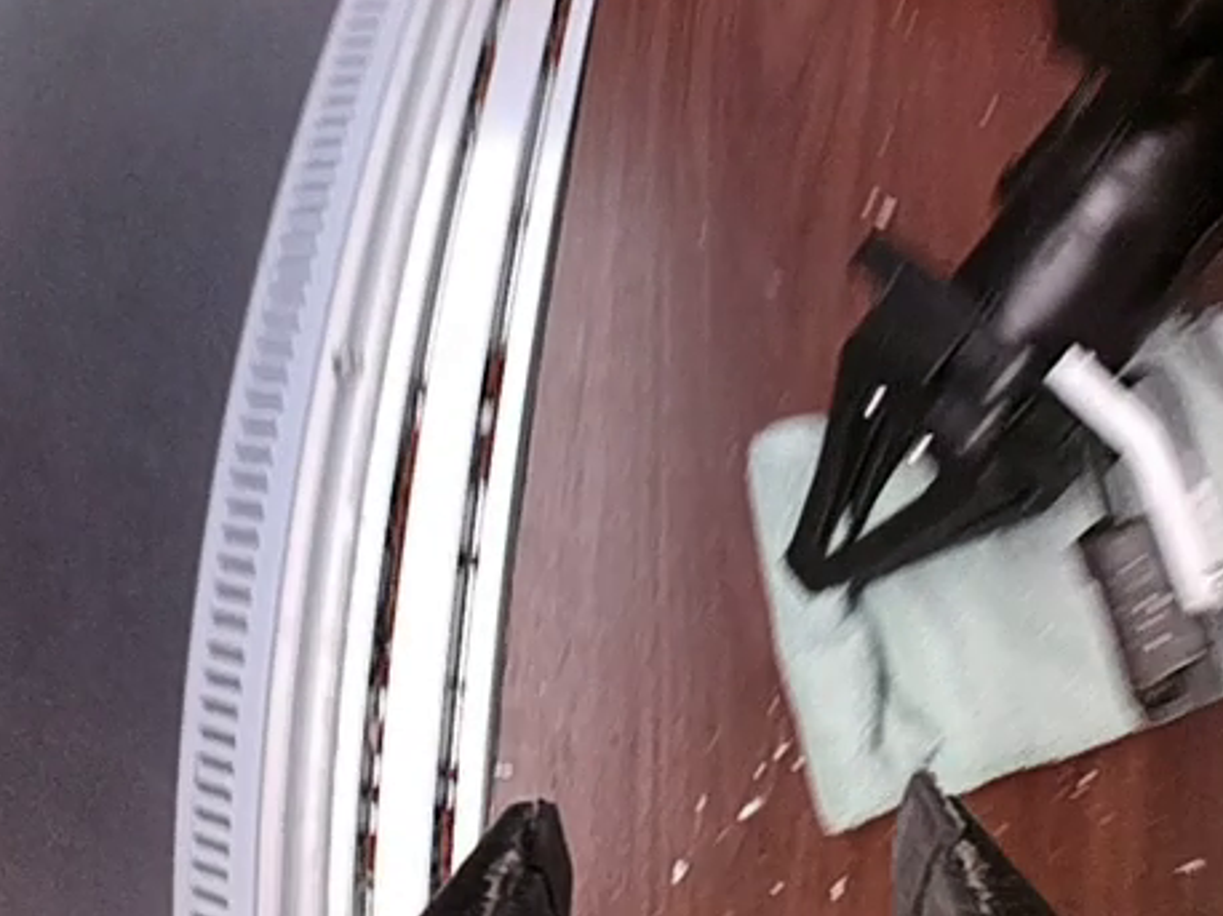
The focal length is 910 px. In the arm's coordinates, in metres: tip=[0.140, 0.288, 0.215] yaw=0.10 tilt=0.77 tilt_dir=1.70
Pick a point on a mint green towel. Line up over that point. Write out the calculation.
Mint green towel: at (967, 671)
Going straight down, the gripper lands at: (750, 738)
Gap right in the picture ≈ 0.072 m
Gap up in the picture ≈ 0.019 m
Picture right, in the arm's axes = (cos(yaw), sin(yaw)) = (cos(0.10), sin(0.10)) = (0.995, 0.100)
Picture up, in the arm's axes = (-sin(yaw), cos(yaw)) = (-0.100, 0.995)
Move = gap right · picture right + gap up · picture up = 0.072 · (0.995, 0.100) + 0.019 · (-0.100, 0.995) = (0.070, 0.026) m
Goal = tip + move = (0.140, 0.288) + (0.070, 0.026) = (0.210, 0.314) m
Length of the move = √(0.070² + 0.026²) = 0.075 m
Lined up to begin with (within 0.02 m)? 0.075 ≥ 0.02, so no
